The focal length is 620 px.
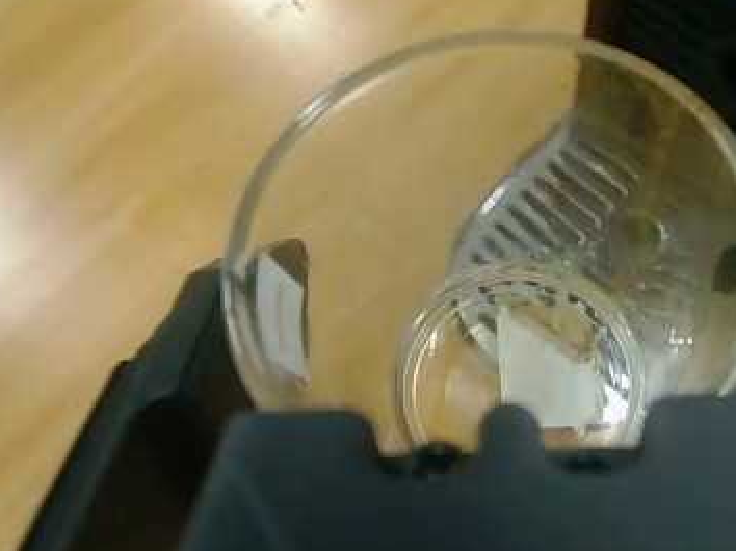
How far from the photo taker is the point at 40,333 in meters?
0.222

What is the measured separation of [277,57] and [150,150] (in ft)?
0.185

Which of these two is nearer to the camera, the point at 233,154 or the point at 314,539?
the point at 314,539

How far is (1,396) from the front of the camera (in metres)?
0.217

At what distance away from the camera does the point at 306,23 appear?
24.4cm

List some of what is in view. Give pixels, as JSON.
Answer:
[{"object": "clear empty glass", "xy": [500, 252]}]

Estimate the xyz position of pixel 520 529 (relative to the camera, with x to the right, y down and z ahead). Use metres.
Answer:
(0.012, 0.020, 0.046)

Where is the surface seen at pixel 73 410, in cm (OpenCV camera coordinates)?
(-8.8, 4.2, 21.0)

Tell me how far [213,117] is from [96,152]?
0.042 meters

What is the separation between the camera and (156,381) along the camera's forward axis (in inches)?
3.54

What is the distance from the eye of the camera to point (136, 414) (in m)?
0.086

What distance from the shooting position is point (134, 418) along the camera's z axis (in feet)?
0.280

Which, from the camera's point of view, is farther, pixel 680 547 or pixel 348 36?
pixel 348 36

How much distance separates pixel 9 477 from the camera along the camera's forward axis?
0.679 feet

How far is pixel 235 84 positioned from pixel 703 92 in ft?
0.557

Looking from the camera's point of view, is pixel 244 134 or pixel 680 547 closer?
pixel 680 547

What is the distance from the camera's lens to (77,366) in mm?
215

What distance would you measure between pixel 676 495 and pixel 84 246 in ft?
0.721
